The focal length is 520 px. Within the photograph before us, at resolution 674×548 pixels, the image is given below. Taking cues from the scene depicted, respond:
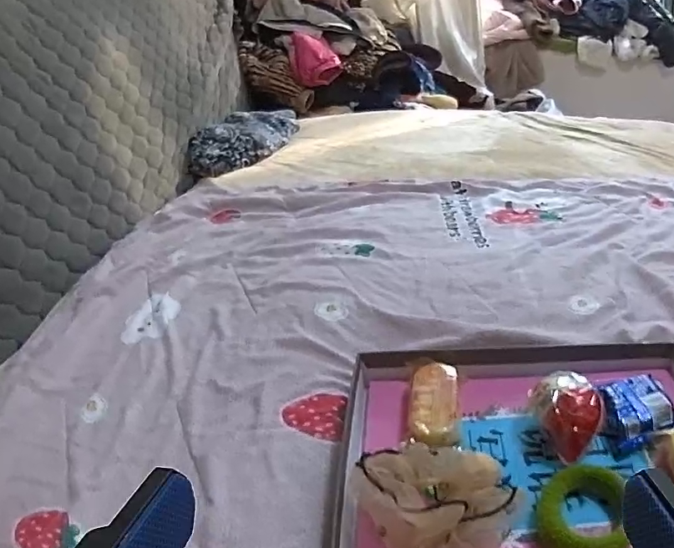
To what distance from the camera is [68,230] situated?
77.4 centimetres

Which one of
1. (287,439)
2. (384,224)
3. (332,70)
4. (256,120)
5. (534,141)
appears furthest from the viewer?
(332,70)

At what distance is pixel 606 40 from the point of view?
2.345 m

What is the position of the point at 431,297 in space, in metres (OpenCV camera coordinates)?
(0.102, 0.026, 0.555)

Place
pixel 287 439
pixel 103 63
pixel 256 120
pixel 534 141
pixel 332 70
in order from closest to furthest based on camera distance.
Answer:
pixel 287 439, pixel 103 63, pixel 534 141, pixel 256 120, pixel 332 70

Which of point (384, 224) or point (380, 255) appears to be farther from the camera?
point (384, 224)

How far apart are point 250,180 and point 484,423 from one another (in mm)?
807

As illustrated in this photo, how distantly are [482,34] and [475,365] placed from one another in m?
2.296

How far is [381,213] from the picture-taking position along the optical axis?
78.0 centimetres

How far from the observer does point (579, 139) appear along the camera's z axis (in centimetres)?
120.8

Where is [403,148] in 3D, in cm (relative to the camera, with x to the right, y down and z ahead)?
(15.3, -30.1, 119.9)

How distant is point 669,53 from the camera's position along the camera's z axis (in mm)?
2251

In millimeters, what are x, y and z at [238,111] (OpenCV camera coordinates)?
(-322, -517, 1573)

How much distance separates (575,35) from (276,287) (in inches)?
102.03

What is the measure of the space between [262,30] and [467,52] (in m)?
1.032

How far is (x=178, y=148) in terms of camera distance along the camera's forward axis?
3.806 ft

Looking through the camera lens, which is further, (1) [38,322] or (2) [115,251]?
(2) [115,251]

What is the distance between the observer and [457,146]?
1.183m

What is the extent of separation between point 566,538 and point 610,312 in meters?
0.300

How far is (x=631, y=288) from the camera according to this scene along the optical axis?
52.5 centimetres

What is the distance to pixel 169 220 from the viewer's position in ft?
2.696

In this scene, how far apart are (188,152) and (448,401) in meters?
1.013
